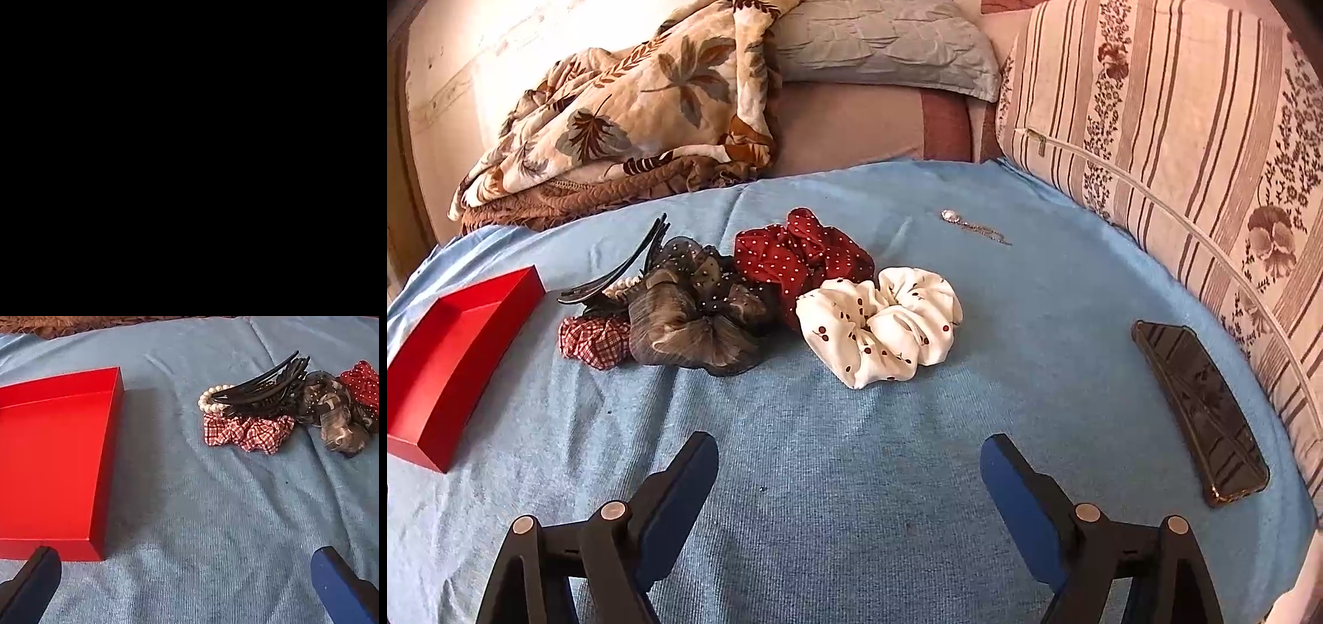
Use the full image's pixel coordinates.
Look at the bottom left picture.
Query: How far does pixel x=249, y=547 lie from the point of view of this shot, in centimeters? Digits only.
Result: 21.6
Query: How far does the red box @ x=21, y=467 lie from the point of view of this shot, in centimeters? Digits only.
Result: 28.0
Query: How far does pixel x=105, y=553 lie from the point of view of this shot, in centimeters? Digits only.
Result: 21.7
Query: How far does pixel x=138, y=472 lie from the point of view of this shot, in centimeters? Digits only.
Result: 27.5
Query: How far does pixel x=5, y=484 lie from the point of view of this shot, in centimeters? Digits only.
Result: 26.5
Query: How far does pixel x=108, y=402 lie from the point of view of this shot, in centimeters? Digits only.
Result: 34.4
